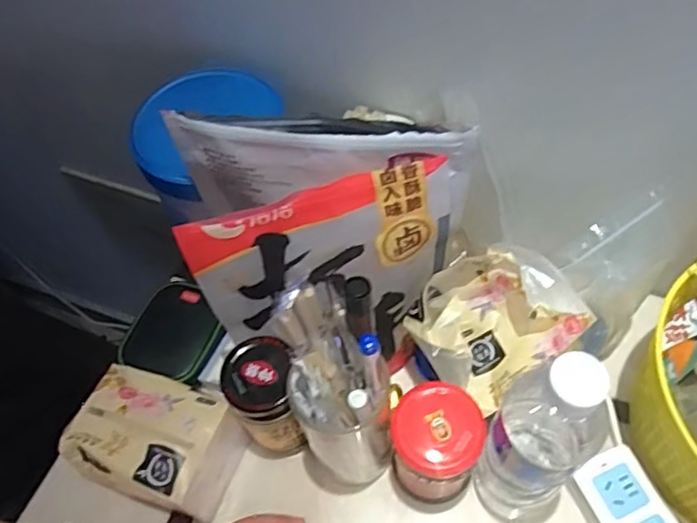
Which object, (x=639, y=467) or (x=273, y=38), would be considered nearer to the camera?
(x=639, y=467)

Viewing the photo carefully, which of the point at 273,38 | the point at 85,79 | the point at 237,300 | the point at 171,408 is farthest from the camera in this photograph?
the point at 85,79

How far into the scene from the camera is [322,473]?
1.726 ft

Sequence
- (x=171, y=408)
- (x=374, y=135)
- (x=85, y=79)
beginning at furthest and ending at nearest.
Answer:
(x=85, y=79) → (x=171, y=408) → (x=374, y=135)

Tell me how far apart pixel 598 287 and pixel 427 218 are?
0.497ft

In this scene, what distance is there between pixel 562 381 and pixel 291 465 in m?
0.302

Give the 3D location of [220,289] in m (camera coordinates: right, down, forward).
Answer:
(-0.092, 0.020, 0.432)

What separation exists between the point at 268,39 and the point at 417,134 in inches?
11.20

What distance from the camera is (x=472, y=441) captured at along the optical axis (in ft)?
1.351

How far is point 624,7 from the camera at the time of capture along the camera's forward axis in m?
0.553

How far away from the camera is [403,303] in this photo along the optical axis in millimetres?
490

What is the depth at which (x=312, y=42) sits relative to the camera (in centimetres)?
61.7

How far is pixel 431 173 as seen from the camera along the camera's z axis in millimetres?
416

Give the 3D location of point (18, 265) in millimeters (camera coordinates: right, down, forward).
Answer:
(-727, 10, 1355)

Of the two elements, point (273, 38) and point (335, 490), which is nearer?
point (335, 490)

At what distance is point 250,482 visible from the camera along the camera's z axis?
53.7 centimetres

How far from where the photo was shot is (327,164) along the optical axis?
0.414 metres

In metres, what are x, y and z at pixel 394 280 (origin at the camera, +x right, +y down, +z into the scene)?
(0.036, 0.015, 0.465)

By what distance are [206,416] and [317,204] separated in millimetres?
209

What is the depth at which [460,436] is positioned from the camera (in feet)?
1.362

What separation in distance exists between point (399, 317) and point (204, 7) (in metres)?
0.335

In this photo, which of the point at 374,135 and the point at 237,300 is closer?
the point at 374,135

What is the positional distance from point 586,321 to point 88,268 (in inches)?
46.00
